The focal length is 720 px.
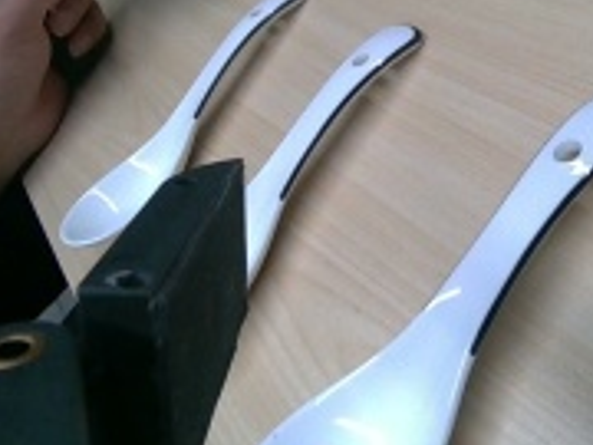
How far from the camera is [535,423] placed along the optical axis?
0.147m

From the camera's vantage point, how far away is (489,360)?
159mm

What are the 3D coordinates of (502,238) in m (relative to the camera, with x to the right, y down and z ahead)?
(0.046, 0.004, 0.156)

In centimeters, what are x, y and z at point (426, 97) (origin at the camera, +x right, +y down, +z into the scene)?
(3.9, -3.7, 20.9)

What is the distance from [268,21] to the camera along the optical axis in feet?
0.921

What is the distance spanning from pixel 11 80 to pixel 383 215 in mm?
240

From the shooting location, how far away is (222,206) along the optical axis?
3.60 inches

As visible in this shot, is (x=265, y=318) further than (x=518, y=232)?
Yes

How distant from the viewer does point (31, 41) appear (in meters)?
0.358

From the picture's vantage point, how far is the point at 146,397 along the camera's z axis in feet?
0.242

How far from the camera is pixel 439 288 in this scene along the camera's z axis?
16.4cm

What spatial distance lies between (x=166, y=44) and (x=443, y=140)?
0.201 metres

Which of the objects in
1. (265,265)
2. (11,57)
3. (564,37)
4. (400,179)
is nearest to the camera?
(564,37)

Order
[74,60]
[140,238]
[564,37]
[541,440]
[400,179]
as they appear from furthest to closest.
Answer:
[74,60]
[400,179]
[564,37]
[541,440]
[140,238]

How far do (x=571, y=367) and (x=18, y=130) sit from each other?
31.7 centimetres

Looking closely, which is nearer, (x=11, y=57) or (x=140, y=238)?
(x=140, y=238)

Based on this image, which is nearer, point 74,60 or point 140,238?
point 140,238

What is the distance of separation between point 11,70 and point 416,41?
0.226 meters

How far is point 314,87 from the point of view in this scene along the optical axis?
251 millimetres

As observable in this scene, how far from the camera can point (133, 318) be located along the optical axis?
0.234 feet

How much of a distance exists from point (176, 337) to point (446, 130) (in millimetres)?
139

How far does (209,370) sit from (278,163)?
0.142 m

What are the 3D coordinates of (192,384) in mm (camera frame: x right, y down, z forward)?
(-11, 18, 82)
